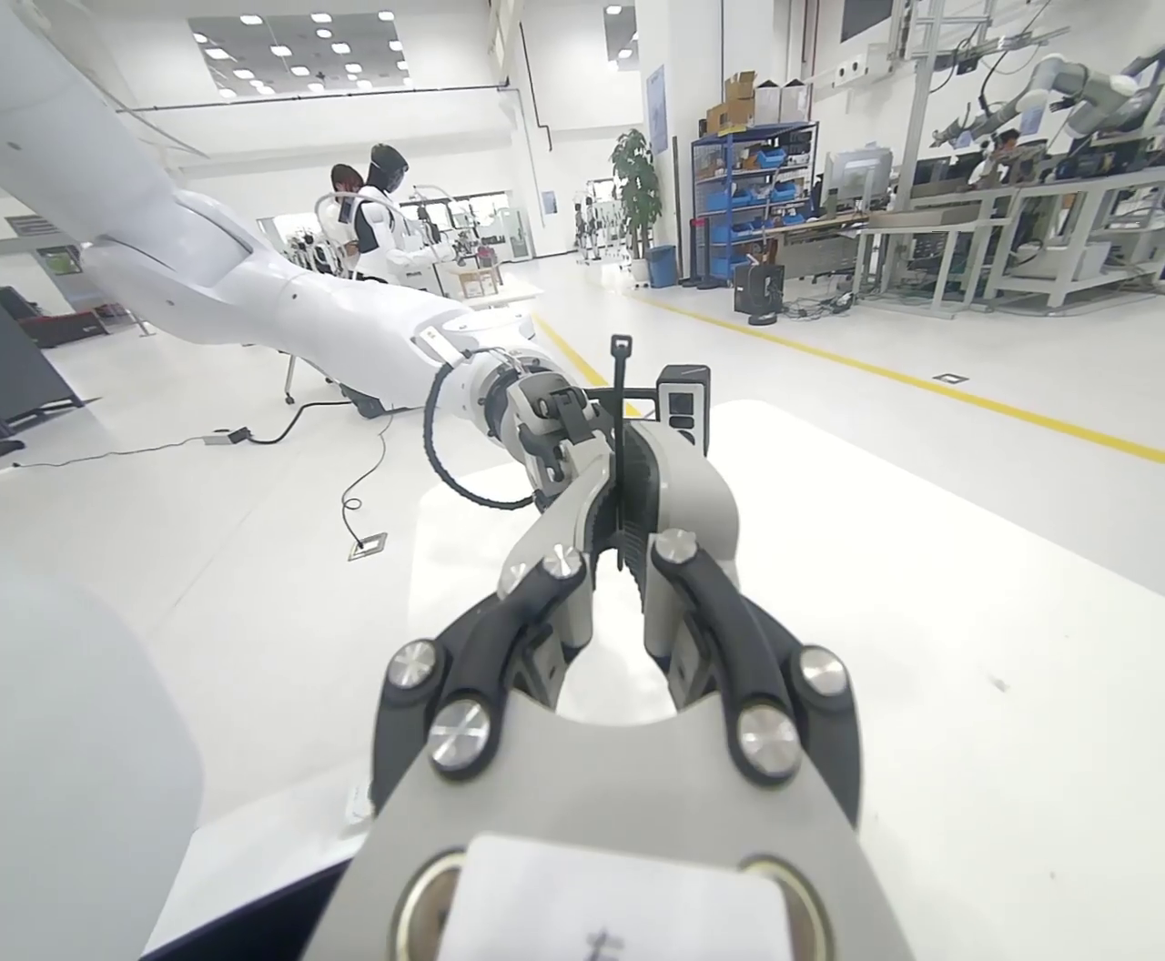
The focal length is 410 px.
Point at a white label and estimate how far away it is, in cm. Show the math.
Location: (528, 899)
Endpoints: (455, 897), (782, 897)
Span in pixels = 782 - 455 = 327 px
True span ≈ 3.5 cm
Distance = focal length × true span / span in pixels = 410 × 3.5 / 327 = 4.4 cm
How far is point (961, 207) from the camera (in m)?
3.009
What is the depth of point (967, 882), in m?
0.206
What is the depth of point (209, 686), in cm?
114.5
